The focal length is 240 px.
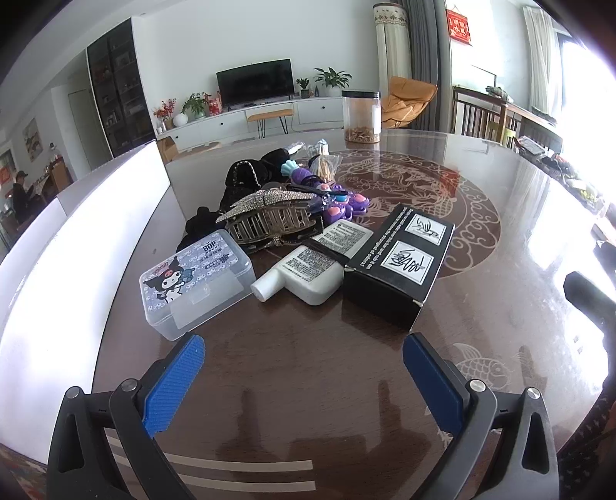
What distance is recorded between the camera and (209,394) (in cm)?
12.5

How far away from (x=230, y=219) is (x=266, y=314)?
0.082 meters

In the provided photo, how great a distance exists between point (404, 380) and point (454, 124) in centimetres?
262.6

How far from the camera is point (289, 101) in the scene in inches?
85.77

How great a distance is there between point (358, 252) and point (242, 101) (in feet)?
9.678

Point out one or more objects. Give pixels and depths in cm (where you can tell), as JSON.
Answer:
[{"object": "long white board", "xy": [89, 239]}, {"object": "cartoon-printed lid", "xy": [196, 283], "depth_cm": 14.5}]

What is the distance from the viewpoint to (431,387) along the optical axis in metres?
0.074

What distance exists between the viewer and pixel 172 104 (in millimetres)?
2104

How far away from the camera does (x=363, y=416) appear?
0.356 ft

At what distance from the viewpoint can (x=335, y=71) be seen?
204.0 centimetres

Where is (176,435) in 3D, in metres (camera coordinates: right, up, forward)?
(-0.077, -0.104, 0.104)

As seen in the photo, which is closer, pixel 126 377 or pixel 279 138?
pixel 126 377

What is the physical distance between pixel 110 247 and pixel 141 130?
10.720 ft

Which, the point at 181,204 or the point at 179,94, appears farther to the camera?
the point at 179,94

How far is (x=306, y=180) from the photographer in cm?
24.7

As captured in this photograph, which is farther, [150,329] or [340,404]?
[150,329]

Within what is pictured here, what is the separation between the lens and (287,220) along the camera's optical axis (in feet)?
0.613

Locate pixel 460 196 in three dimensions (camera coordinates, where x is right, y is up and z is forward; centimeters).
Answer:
(21.8, 9.6, 26.1)
